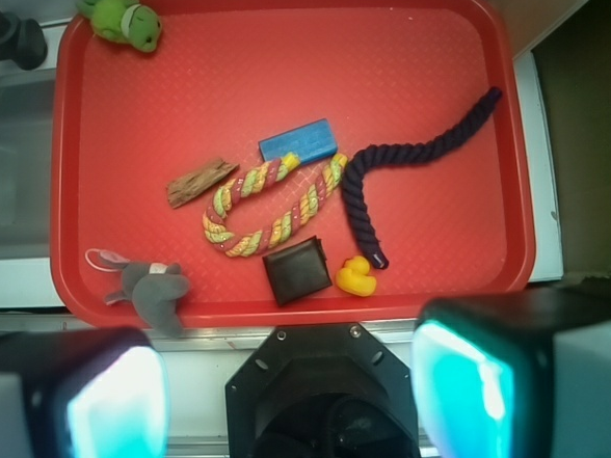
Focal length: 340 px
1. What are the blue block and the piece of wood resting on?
A red plastic tray
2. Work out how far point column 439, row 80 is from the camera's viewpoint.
0.33 m
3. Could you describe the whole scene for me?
A red tray seen from above holds a scattering of small objects, including two pieces of rope, a blue block, a piece of wood or bark, a dark square item that looks like a wallet, a yellow duck, and green and grey soft toys. At the bottom of the view is a black gripper mount, with glowing blue-green parts on either side.
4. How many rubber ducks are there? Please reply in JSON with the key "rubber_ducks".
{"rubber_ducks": 1}
